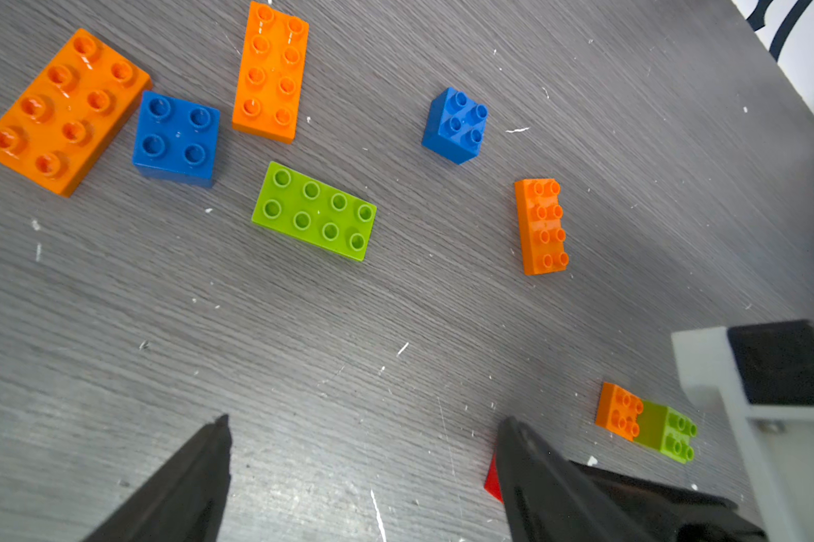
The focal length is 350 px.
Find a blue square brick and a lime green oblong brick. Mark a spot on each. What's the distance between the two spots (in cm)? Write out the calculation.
Blue square brick: pixel (177, 138), depth ≈ 15.2 cm
Lime green oblong brick: pixel (314, 210), depth ≈ 18.5 cm
Difference in the image plane ≈ 6.3 cm
Depth difference = 18.5 − 15.2 = 3.3 cm
Straight-line distance = √(difference in the image plane² + depth difference²) = √(6.3² + 3.3²) = 7.1 cm
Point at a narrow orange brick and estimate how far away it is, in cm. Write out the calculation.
Pixel: (542, 227)
Edges: (536, 179), (547, 273)
Apparent size = √((547 − 536)² + (273 − 179)²) = 95 px
True size ≈ 6.2 cm
Distance = focal length × true size ÷ apparent size = 350 × 6.2 ÷ 95 = 22.8 cm
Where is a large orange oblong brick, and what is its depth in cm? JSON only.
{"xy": [63, 112], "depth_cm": 14.5}
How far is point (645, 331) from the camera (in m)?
0.298
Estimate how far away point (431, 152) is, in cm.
22.8
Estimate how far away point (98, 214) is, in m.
0.156
